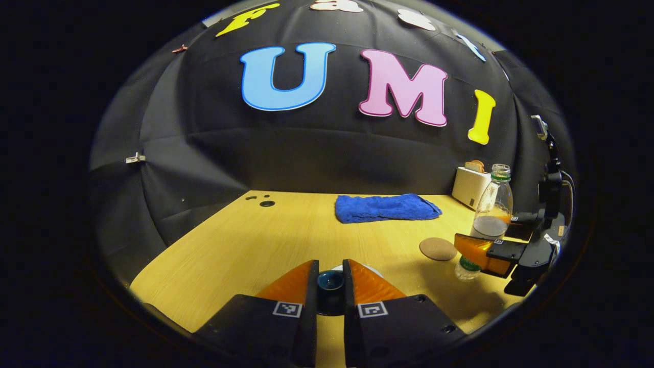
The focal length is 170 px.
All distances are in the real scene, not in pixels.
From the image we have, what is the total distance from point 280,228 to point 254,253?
0.386ft

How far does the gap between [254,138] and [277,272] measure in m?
0.482

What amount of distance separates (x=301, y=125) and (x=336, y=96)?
155mm

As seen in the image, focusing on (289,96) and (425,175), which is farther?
(425,175)

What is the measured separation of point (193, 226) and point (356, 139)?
77.7 centimetres

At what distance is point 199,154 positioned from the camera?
1.664ft

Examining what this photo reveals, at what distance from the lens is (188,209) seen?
1.744ft

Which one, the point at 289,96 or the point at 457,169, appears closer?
the point at 289,96

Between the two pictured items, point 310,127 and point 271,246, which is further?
point 310,127

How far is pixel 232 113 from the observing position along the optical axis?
450 millimetres

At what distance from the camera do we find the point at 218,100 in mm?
415

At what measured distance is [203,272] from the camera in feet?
0.629

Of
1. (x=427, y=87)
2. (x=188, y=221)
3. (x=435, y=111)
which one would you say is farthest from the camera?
(x=188, y=221)

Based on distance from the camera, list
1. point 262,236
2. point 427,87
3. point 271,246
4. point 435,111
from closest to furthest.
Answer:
point 271,246 → point 262,236 → point 427,87 → point 435,111

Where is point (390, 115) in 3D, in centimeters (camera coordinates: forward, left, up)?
(45.7, -20.8, 27.0)

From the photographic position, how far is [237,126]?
0.479m

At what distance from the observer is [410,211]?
443 millimetres

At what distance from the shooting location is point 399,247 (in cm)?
30.5

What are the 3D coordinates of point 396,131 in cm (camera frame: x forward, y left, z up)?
(48.6, -23.7, 21.6)

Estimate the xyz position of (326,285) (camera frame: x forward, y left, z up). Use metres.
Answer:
(0.108, 0.000, -0.088)

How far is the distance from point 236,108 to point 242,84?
0.334 feet

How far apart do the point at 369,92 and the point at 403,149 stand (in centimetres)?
25.2

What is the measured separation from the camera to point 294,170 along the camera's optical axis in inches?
22.81
